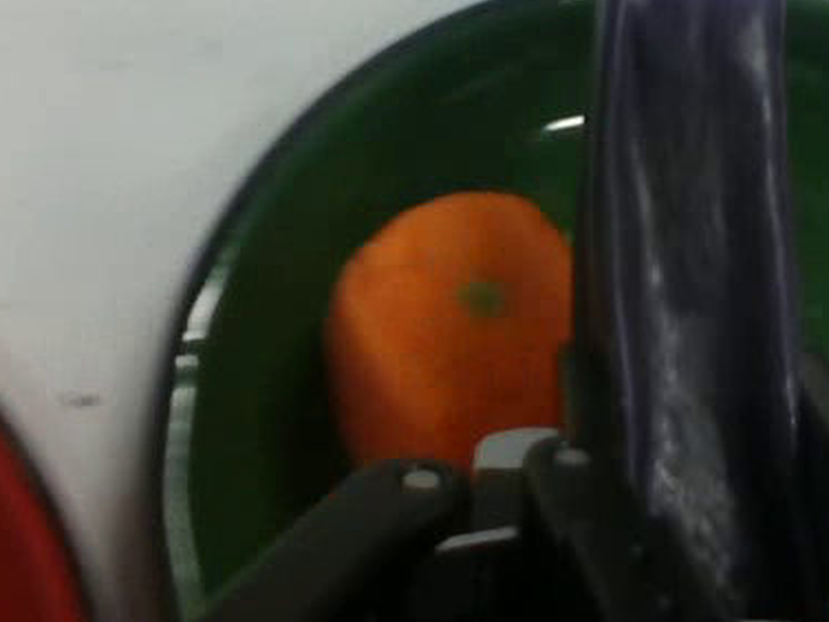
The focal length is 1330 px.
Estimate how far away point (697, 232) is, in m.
0.162
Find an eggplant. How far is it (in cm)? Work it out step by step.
Position in the image: (686, 314)
Edge pixels: (586, 139), (785, 132)
Size in the image = sqrt((785 - 586)^2 + (139 - 132)^2) = 199 px
Real size: about 2.5 cm
Distance = focal length * real size / size in the image = 1330 * 2.5 / 199 = 16.7 cm
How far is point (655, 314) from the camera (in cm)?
16.1
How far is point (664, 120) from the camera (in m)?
0.165
